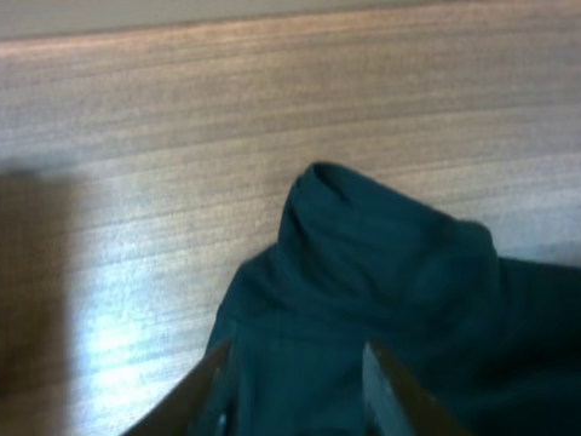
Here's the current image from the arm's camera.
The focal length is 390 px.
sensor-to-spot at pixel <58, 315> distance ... 26.0 centimeters
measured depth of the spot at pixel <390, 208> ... 26.4 centimeters
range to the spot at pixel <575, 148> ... 29.2 centimeters
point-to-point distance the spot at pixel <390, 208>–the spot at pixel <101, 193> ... 19.9 centimeters
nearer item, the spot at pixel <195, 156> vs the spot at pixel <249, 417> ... The spot at pixel <249, 417>
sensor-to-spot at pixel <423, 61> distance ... 30.1 centimeters
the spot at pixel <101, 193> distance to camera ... 27.6 centimeters
